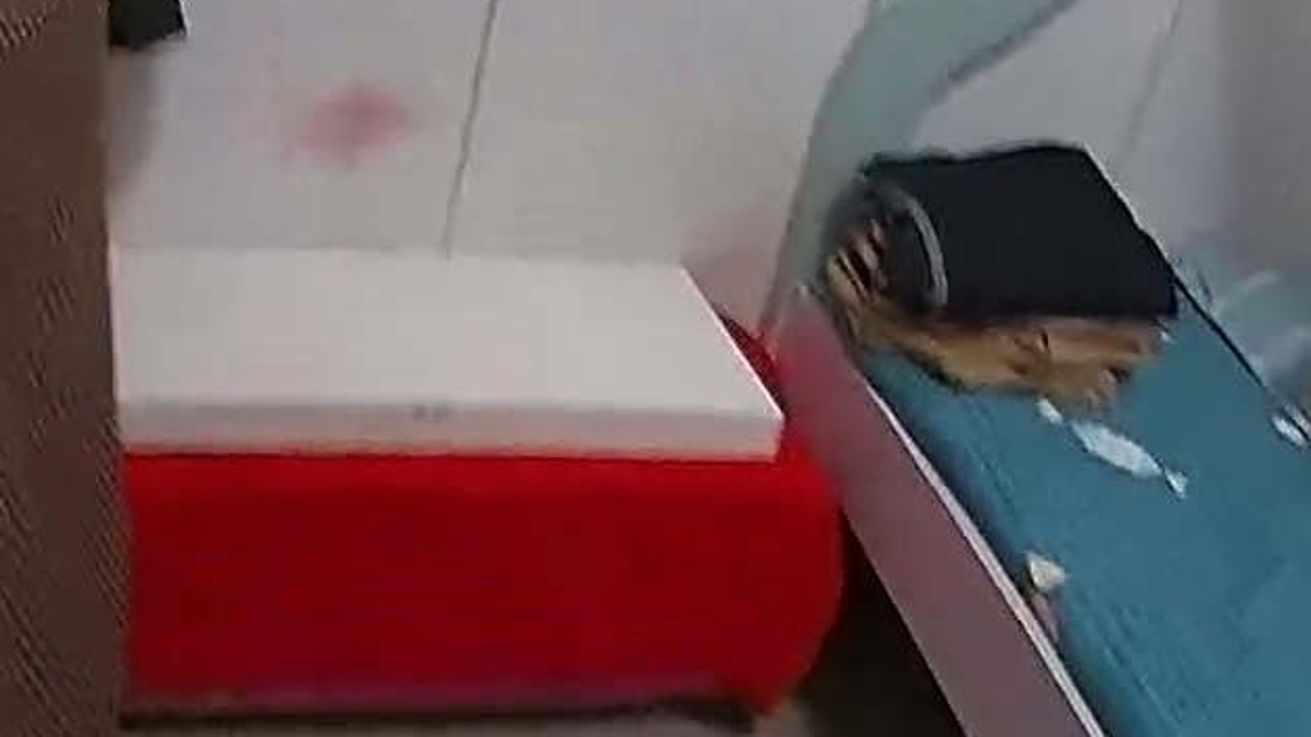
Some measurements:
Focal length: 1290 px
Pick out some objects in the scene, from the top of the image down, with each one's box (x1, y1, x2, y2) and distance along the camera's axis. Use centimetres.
- folded black clothing: [841, 142, 1179, 324], 119.0 cm
- red storage bench: [121, 382, 843, 712], 114.1 cm

